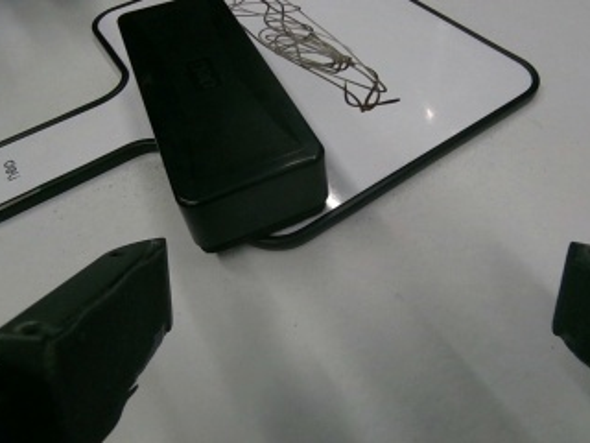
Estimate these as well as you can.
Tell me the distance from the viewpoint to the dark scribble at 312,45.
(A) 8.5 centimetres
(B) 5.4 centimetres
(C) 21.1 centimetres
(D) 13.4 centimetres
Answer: (C) 21.1 centimetres
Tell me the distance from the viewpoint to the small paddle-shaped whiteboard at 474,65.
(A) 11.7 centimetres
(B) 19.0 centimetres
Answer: (B) 19.0 centimetres
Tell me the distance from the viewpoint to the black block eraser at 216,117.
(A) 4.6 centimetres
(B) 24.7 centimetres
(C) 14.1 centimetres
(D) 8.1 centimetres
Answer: (C) 14.1 centimetres
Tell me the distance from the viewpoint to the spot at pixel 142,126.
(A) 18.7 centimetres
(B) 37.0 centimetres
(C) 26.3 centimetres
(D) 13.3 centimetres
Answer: (A) 18.7 centimetres
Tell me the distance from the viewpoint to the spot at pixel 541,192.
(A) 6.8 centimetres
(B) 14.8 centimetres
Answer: (B) 14.8 centimetres
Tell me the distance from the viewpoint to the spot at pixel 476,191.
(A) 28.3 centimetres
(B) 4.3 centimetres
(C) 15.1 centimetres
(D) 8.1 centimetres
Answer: (C) 15.1 centimetres
